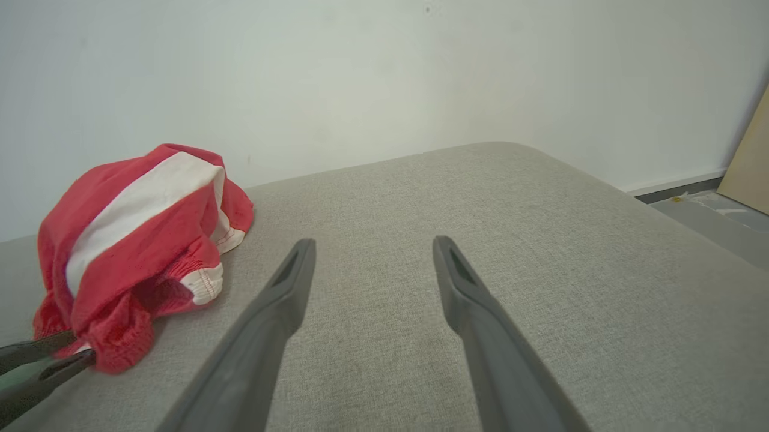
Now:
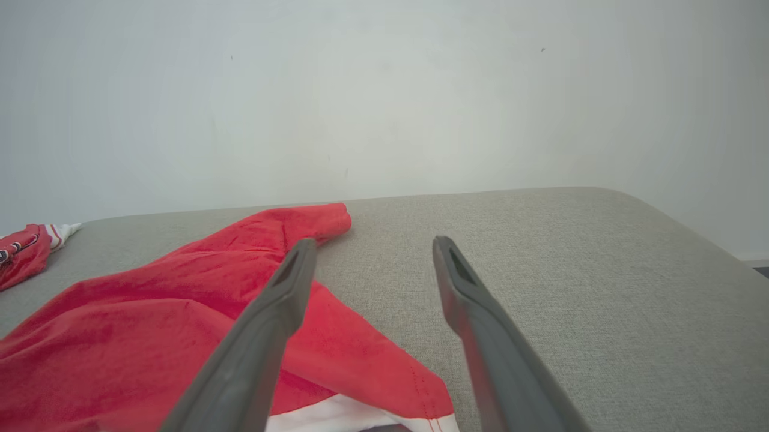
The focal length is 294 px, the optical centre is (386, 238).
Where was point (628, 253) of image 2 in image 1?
[516, 195]
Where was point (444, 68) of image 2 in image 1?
[330, 34]
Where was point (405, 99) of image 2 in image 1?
[295, 71]
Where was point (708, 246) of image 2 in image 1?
[585, 179]
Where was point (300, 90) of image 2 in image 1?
[172, 70]
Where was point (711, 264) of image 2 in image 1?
[588, 194]
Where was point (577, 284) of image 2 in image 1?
[471, 231]
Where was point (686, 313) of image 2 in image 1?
[566, 240]
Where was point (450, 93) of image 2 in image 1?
[342, 61]
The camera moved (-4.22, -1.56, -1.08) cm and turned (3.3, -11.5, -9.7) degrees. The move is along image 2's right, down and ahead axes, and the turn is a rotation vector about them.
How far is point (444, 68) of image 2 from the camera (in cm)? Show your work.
In image 1: (330, 34)
Lens distortion: small
Without the rotation = (330, 34) rotated by (-3.3, 11.5, 9.7) degrees = (422, 58)
Shift in x = 422 − 444 = -22 px
Pixels from centre = 422 − 386 = 36 px
Depth = (focal length × move right − pixels from centre × move ahead) / shift = (294 × (-4.22) − 36 × (-1.08)) / (-22) = (-1240.68 − (-38.88)) / (-22) = -1201.8 / (-22) = 54.6 cm
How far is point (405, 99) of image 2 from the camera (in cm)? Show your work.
In image 1: (295, 71)
Lens distortion: small
Without the rotation = (295, 71) rotated by (-3.3, 11.5, 9.7) degrees = (384, 90)
Shift in x = 384 − 405 = -21 px
Pixels from centre = 384 − 386 = -2 px
Depth = (focal length × move right − pixels from centre × move ahead) / shift = (294 × (-4.22) − (-2) × (-1.08)) / (-21) = (-1240.68 − 2.16) / (-21) = -1242.84 / (-21) = 59.2 cm
